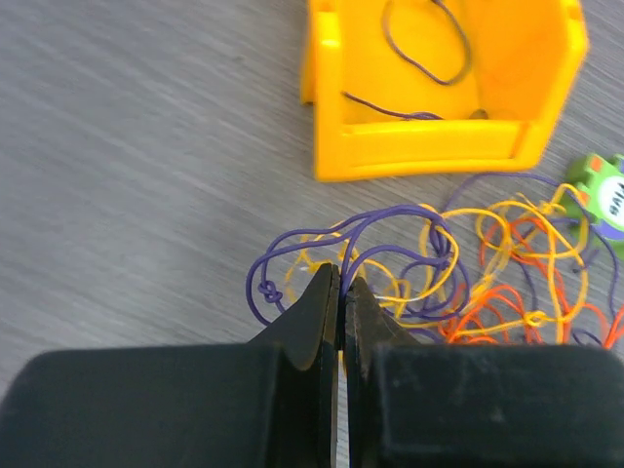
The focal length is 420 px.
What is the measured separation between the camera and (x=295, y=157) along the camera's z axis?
0.232 m

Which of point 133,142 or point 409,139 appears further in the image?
point 133,142

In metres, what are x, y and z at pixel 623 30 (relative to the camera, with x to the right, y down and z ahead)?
(0.219, -0.143, 0.274)

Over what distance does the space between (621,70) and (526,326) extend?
19.2 cm

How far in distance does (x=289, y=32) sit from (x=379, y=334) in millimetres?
210

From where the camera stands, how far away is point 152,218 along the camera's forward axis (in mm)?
219

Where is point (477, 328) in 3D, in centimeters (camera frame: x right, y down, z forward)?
(9.2, 5.3, 22.7)

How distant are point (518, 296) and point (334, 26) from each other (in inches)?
6.89

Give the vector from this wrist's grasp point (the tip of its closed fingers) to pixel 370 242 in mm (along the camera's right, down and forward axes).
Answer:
(21, -14, 80)

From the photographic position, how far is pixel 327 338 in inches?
3.72

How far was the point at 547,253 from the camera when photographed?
0.240 m

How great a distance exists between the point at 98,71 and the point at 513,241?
0.246 metres

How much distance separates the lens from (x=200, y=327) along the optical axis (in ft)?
0.698

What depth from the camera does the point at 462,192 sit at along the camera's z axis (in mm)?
240

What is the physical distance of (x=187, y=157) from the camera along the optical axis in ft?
0.742

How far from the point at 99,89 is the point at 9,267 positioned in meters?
0.097

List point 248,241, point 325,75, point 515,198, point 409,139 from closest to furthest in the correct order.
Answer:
point 325,75
point 409,139
point 248,241
point 515,198

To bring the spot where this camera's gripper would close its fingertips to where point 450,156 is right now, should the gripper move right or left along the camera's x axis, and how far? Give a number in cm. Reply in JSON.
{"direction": "right", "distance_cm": 5.9}

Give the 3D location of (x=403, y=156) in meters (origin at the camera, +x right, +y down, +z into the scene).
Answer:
(0.045, -0.038, 0.202)

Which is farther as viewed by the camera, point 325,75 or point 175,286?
point 175,286

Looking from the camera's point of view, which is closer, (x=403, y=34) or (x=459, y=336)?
(x=459, y=336)

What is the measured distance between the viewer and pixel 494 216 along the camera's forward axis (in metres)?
0.238

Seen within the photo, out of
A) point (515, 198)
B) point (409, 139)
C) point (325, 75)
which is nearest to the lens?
point (325, 75)

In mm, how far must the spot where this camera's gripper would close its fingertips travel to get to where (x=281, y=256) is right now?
79

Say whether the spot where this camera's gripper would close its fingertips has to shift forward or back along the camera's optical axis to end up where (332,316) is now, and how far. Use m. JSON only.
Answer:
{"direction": "back", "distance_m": 0.042}

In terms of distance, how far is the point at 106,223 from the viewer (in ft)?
0.710

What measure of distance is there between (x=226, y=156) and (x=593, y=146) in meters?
0.229
